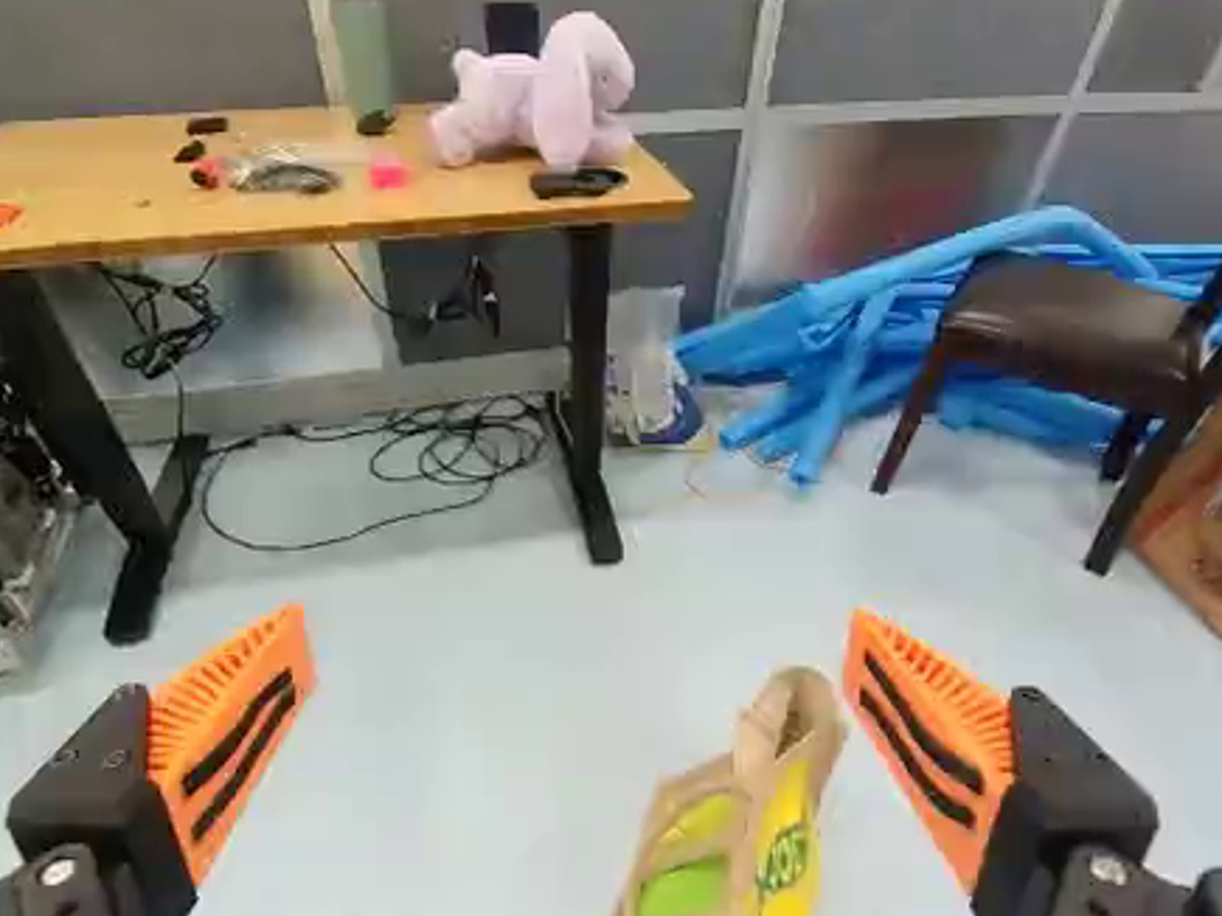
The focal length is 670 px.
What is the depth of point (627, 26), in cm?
123.9
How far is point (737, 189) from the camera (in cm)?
151.2
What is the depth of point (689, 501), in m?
1.461
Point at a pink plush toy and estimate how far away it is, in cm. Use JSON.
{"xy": [577, 91], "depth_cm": 83.6}
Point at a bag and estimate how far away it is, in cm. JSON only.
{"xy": [773, 864], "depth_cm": 71.3}
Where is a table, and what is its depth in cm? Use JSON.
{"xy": [77, 203], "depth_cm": 80.2}
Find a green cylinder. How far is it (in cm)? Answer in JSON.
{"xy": [369, 57], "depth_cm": 99.9}
